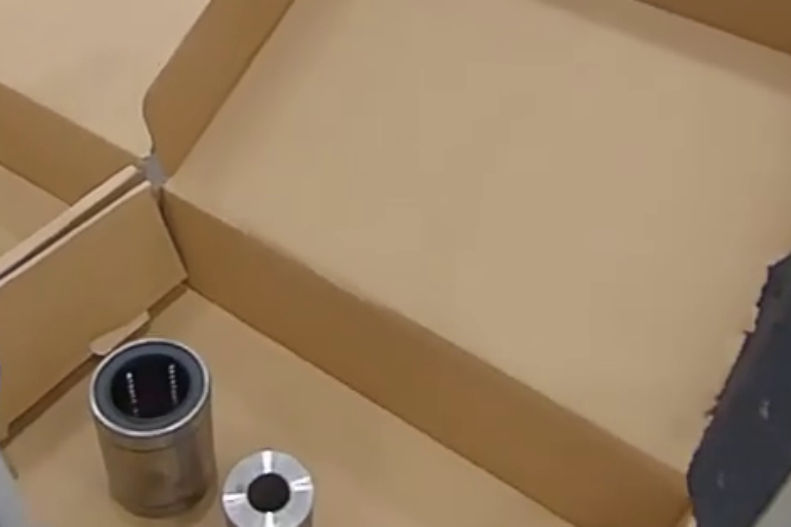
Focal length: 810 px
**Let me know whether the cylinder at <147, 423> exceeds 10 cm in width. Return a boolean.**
False

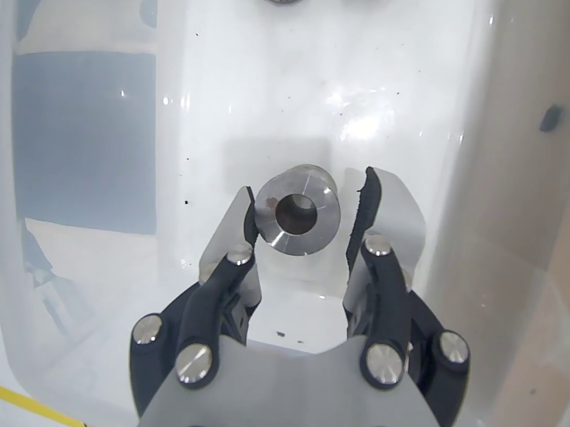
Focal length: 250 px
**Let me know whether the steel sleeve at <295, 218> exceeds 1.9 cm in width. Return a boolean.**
True

